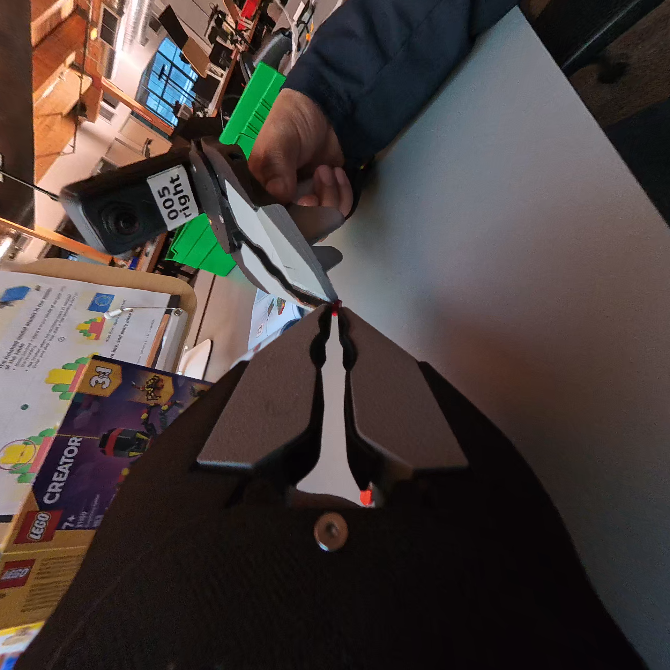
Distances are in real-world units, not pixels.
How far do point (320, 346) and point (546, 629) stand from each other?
8.9cm

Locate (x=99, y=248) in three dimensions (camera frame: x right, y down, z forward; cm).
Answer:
(-15.8, -5.8, 18.9)

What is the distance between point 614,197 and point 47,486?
40.6cm

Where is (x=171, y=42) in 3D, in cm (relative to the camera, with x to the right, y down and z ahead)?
(-283.7, -508.3, 487.8)

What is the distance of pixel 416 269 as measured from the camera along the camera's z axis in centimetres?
19.2

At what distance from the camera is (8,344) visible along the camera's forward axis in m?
0.34

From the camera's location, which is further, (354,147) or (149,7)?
(149,7)

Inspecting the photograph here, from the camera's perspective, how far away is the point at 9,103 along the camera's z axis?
10.965 ft

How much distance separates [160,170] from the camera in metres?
0.19

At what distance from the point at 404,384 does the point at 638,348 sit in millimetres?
89

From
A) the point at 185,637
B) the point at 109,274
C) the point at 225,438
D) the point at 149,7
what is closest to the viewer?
the point at 185,637

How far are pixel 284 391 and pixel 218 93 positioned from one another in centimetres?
381.1

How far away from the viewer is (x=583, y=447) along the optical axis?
0.10m

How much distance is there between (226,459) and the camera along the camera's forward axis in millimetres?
65

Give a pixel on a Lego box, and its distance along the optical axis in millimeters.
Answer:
[72, 471], 236 millimeters

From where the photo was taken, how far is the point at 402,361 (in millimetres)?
95

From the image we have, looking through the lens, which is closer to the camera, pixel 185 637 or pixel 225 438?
pixel 185 637

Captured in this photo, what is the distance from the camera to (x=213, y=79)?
9.414 feet
